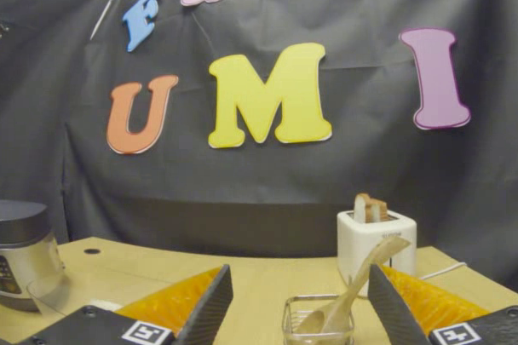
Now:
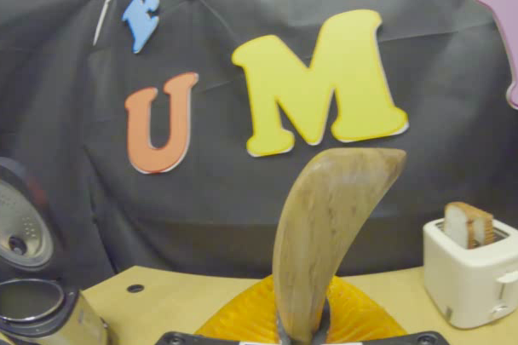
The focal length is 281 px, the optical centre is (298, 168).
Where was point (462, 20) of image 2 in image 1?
[388, 57]
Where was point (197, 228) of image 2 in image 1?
[153, 204]
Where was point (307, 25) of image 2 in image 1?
[270, 51]
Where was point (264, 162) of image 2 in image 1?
[220, 152]
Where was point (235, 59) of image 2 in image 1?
[211, 69]
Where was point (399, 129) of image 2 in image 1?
[324, 137]
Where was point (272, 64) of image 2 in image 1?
[238, 77]
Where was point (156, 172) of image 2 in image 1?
[128, 153]
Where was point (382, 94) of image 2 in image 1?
[316, 109]
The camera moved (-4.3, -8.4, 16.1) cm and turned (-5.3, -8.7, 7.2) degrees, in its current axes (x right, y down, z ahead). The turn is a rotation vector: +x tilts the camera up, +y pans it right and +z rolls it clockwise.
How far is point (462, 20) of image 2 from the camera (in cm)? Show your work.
Same point in image 1: (388, 57)
Lens distortion: too large to triangulate
Estimated depth ≈ 45.0 cm
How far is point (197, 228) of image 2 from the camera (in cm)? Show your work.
Same point in image 1: (153, 204)
Lens distortion: too large to triangulate
Estimated depth ≈ 72.7 cm
